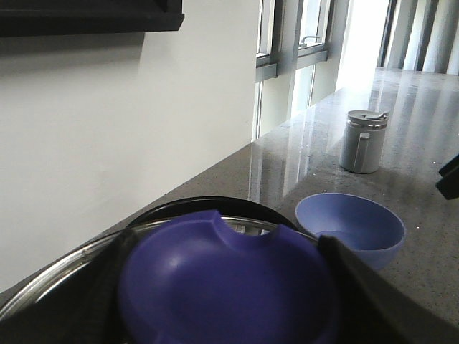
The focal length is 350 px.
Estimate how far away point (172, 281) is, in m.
0.088
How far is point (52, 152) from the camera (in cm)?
43.2
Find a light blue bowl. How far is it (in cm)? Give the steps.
Location: (363, 225)
Edges: (307, 197), (399, 249)
Span in the image = sqrt((399 - 307)^2 + (249 - 197)^2) = 106 px
Real span ≈ 14.8 cm
Distance from the camera = focal length * real span / span in the image = 350 * 14.8 / 106 = 48.9 cm
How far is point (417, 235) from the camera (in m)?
0.570
